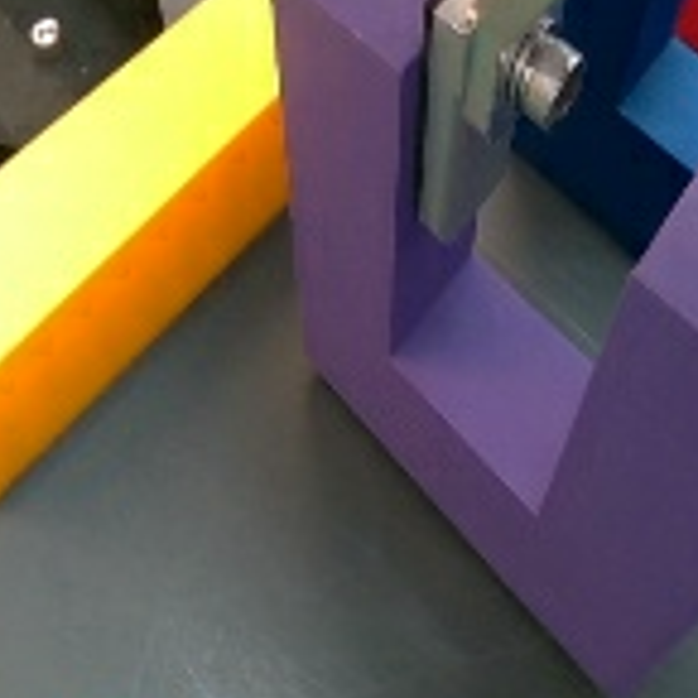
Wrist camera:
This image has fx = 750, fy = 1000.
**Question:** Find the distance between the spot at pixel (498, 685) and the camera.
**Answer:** About 18.1 centimeters.

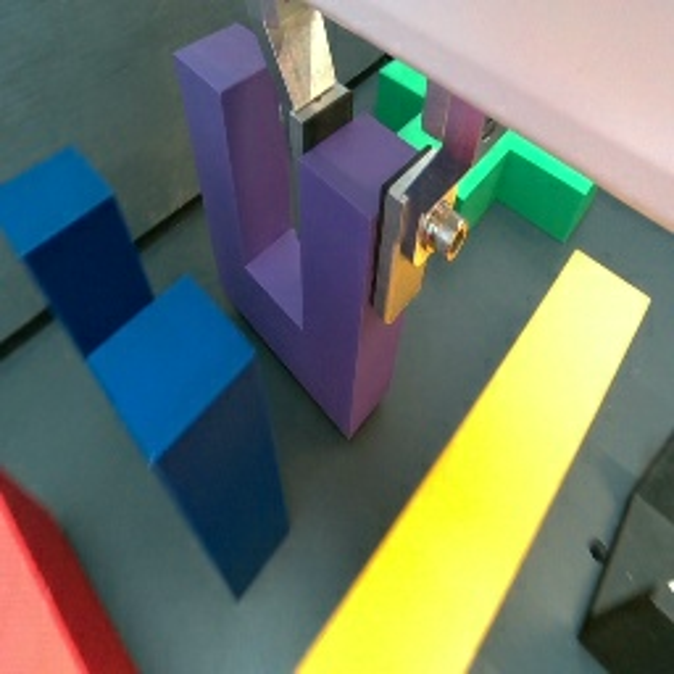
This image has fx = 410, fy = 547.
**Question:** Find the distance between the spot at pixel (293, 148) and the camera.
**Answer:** About 12.9 centimeters.

